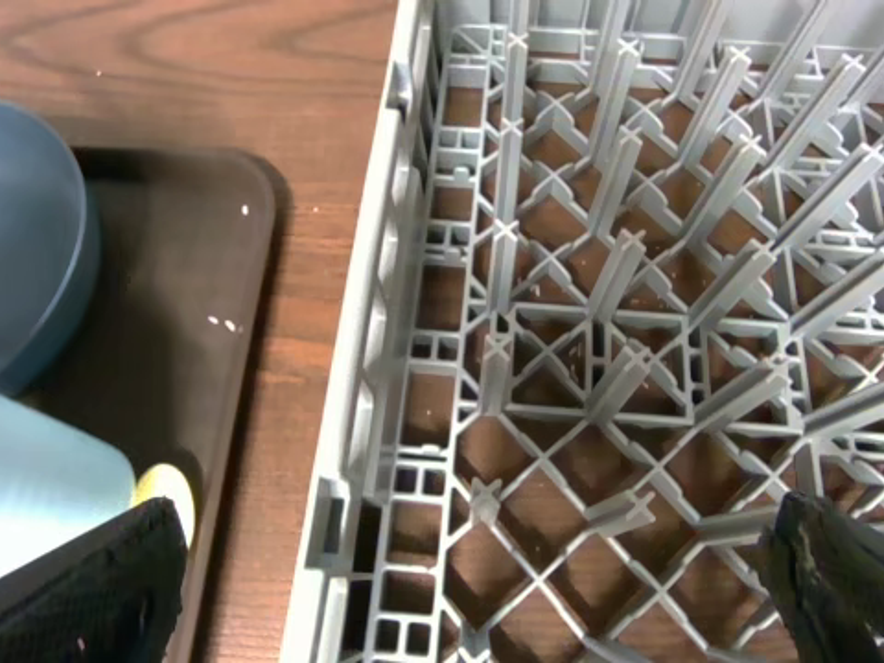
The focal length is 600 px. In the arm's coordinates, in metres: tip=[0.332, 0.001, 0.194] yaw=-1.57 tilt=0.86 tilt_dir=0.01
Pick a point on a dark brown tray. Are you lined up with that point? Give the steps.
Dark brown tray: at (142, 385)
Where the gripper would land if lowered vertically: (473, 583)
Gap right in the image: about -0.176 m
Gap up in the image: about 0.095 m
Image right, in the arm's axes = (cos(yaw), sin(yaw)) = (cos(-1.57), sin(-1.57)) = (0.001, -1.000)
Image up, in the arm's axes = (-sin(yaw), cos(yaw)) = (1.000, 0.001)
Move = gap right * image right + gap up * image up = -0.176 * (0.001, -1.000) + 0.095 * (1.000, 0.001) = (0.095, 0.176) m
New position = tip + move = (0.332, 0.001) + (0.095, 0.176) = (0.427, 0.177) m
Length of the move = sqrt(0.095^2 + 0.176^2) = 0.200 m
Lined up (within 0.02 m)? 0.200 >= 0.02, so no
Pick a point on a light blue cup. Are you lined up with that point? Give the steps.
Light blue cup: at (2, 481)
Where the gripper would land if lowered vertically: (473, 583)
Gap right in the image: about -0.171 m
Gap up in the image: about 0.030 m
Image right, in the arm's axes = (cos(yaw), sin(yaw)) = (cos(-1.57), sin(-1.57)) = (0.001, -1.000)
Image up, in the arm's axes = (-sin(yaw), cos(yaw)) = (1.000, 0.001)
Move = gap right * image right + gap up * image up = -0.171 * (0.001, -1.000) + 0.030 * (1.000, 0.001) = (0.030, 0.171) m
New position = tip + move = (0.332, 0.001) + (0.030, 0.171) = (0.362, 0.172) m
Length of the move = sqrt(0.030^2 + 0.171^2) = 0.174 m
Lined up (within 0.02 m)? 0.174 >= 0.02, so no
